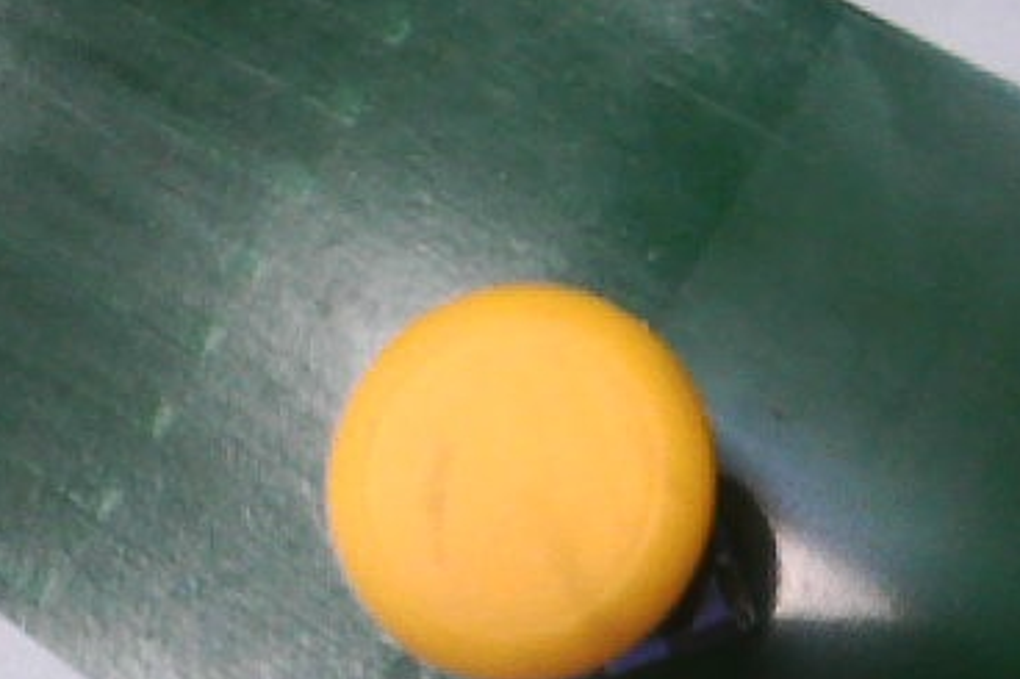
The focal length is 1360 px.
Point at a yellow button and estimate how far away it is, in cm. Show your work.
Location: (522, 464)
Endpoints: (328, 483), (713, 483)
Size in the image = 713 - 328 = 385 px
Physical size ≈ 4.1 cm
Depth = focal length · physical size / size in the image = 1360 · 4.1 / 385 = 14.5 cm
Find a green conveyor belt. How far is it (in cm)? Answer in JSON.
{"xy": [109, 131], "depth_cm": 22.3}
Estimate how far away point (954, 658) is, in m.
0.19
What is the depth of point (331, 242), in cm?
21.4
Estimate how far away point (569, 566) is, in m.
0.14
